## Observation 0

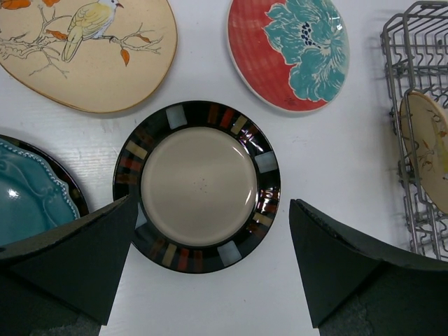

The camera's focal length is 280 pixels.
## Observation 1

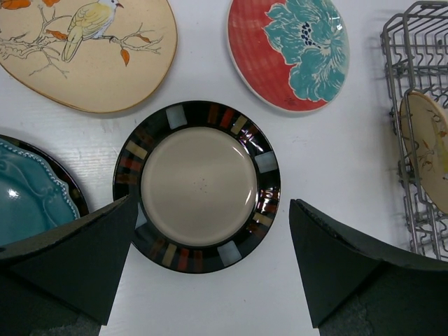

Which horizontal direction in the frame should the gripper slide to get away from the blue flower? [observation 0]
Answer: Left.
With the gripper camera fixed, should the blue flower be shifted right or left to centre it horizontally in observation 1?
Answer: Left.
